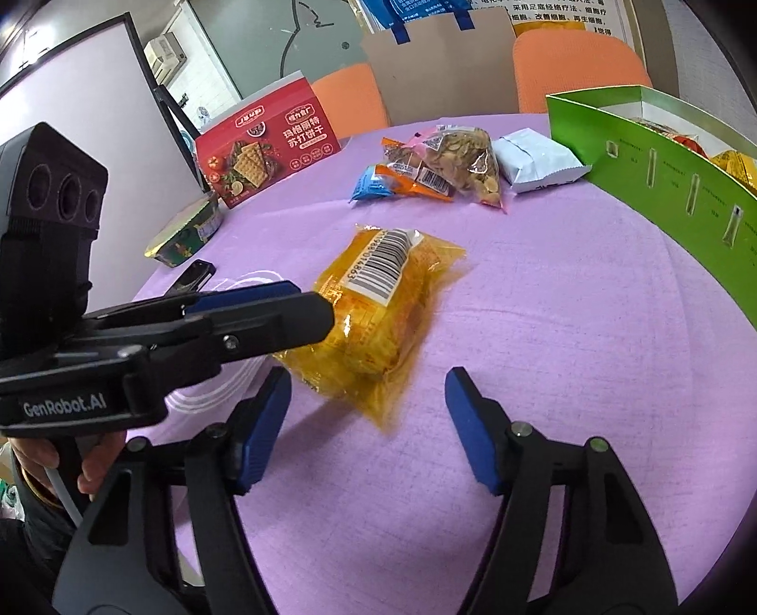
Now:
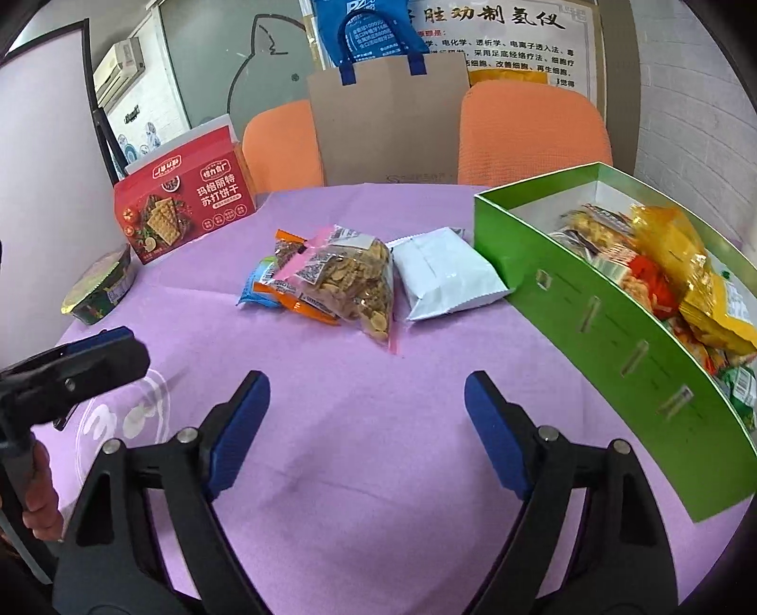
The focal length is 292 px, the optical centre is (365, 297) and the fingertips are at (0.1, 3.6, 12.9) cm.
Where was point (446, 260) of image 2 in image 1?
[534, 145]
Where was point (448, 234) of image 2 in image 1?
[530, 132]
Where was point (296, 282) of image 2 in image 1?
[422, 150]
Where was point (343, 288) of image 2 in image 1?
[460, 155]
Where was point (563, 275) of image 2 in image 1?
[626, 139]
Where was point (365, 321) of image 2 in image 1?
[479, 188]
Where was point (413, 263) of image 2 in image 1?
[508, 149]
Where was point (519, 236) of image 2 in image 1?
[588, 120]
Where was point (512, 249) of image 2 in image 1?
[584, 134]
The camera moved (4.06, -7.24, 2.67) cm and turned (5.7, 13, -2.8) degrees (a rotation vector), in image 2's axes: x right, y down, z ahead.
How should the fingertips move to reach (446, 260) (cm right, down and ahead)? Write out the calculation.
Match in image 1: (534, 145)
Lens distortion: too large to triangulate
Depth by eye ≈ 19.8 cm
Right of the camera ≈ 5.7 cm
Down from the camera ≈ -2.6 cm
Offset = (right, down, depth) - fingertips = (5.7, -2.6, 19.8) - (0.1, 3.6, 12.9) = (5.6, -6.2, 6.9) cm
Between the fingers? no
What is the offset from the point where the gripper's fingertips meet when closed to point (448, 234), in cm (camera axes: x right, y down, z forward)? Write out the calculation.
Match in image 1: (530, 132)
Lens distortion: too large to triangulate
Depth by eye ≈ 21.5 cm
Right of the camera ≈ 6.5 cm
Down from the camera ≈ -4.8 cm
Offset = (right, down, depth) - fingertips = (6.5, -4.8, 21.5) - (0.1, 3.6, 12.9) = (6.4, -8.4, 8.6) cm
Between the fingers? no
